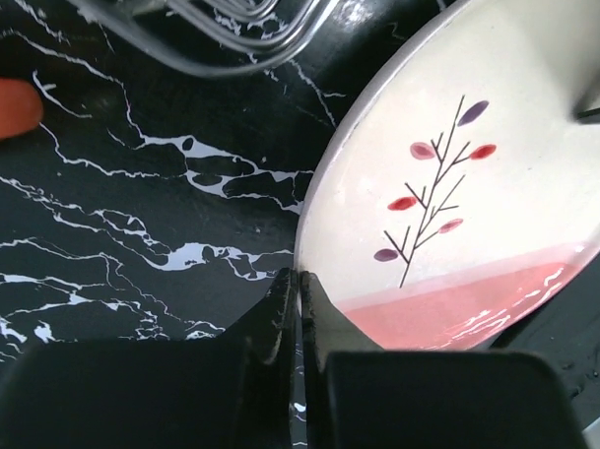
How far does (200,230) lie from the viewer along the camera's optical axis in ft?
0.687

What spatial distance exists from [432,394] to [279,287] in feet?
0.298

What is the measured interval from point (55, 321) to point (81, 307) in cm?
1.9

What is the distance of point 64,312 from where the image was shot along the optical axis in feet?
0.742

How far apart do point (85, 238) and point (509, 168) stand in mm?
216

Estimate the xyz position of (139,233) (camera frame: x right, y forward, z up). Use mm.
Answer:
(-87, 208, -5)

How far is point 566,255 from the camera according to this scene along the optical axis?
0.214 metres

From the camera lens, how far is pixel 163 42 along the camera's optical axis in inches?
6.66

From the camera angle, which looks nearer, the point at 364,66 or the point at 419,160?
the point at 419,160

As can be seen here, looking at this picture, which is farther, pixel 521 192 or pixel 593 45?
pixel 521 192

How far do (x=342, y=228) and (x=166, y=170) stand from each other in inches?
3.79

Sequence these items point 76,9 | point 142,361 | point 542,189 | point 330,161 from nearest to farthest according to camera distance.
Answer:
point 142,361 < point 330,161 < point 76,9 < point 542,189

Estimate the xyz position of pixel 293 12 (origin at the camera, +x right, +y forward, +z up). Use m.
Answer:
(-0.003, 0.167, 0.093)

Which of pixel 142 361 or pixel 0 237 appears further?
pixel 0 237

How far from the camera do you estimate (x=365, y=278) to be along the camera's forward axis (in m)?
0.178

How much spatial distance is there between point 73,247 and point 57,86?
0.084 metres

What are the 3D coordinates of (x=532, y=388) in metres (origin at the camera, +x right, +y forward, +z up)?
(0.020, 0.032, -0.014)

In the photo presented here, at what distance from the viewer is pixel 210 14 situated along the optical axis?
166 millimetres

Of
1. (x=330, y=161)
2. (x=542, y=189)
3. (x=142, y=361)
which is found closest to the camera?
(x=142, y=361)

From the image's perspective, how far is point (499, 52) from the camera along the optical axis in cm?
14.1

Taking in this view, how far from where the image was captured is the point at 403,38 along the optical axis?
0.571 feet

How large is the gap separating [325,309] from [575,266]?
191 mm

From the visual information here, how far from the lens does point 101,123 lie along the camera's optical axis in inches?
7.17
